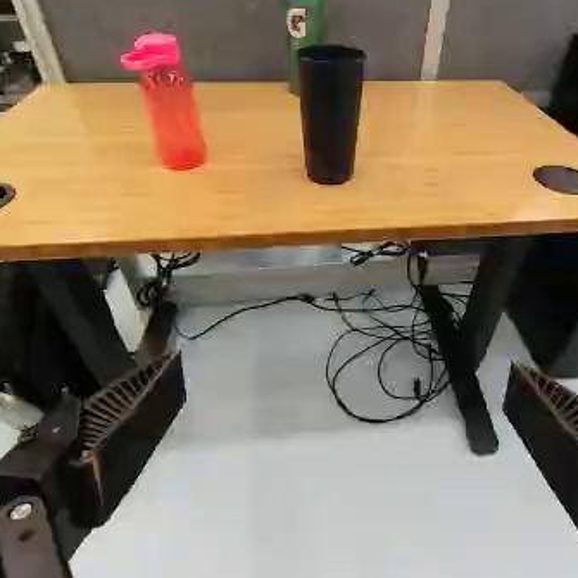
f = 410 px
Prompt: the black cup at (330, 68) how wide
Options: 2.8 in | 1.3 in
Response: 2.8 in

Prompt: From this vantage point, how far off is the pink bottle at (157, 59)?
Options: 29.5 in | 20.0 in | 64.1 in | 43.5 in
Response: 20.0 in

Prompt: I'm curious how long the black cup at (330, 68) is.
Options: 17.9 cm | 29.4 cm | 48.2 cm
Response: 17.9 cm

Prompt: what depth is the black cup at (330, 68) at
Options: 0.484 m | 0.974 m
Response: 0.484 m

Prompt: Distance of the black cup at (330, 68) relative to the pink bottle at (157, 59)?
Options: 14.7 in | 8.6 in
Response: 8.6 in

